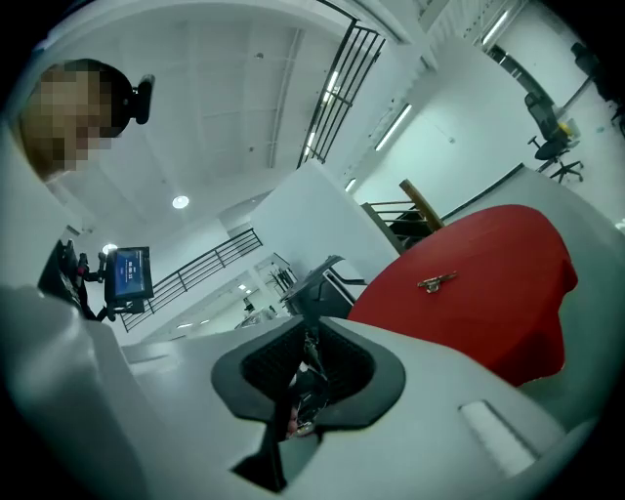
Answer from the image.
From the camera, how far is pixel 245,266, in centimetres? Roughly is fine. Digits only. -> 461
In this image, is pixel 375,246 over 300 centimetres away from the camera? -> no
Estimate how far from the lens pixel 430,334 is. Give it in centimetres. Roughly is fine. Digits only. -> 31
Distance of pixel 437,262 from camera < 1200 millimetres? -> yes
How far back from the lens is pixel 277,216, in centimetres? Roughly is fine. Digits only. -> 286
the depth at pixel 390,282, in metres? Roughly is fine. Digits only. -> 0.79
